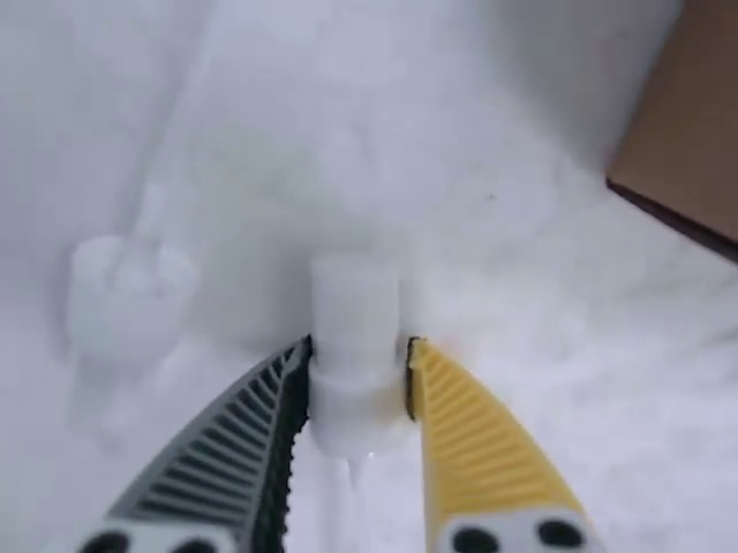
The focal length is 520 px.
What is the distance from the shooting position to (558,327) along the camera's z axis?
0.438 feet

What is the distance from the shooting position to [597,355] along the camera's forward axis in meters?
0.136

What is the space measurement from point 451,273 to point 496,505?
5.9 centimetres

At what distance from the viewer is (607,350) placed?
0.445 ft

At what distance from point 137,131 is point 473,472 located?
99mm

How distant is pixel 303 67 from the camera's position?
11.2 cm

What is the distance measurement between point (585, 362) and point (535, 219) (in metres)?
0.042

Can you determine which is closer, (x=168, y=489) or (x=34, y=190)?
(x=168, y=489)

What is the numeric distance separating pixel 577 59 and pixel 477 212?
0.038 meters

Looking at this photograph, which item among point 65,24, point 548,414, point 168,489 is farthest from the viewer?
point 548,414

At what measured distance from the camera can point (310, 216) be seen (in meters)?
0.123

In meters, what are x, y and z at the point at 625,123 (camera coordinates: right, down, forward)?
(0.056, -0.034, 0.115)

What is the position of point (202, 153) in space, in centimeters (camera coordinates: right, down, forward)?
(-3.8, -2.8, 11.8)

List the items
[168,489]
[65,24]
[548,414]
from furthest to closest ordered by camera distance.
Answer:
[548,414] > [65,24] > [168,489]

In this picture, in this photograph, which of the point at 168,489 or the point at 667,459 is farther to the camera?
the point at 667,459

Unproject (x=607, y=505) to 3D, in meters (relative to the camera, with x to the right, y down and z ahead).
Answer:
(0.068, 0.066, 0.151)

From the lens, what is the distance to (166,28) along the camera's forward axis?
0.359 ft

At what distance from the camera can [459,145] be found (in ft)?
0.386

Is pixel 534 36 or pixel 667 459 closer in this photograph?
pixel 534 36

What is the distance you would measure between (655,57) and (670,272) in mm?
51

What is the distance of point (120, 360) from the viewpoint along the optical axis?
0.136 m

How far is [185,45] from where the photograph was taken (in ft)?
0.362
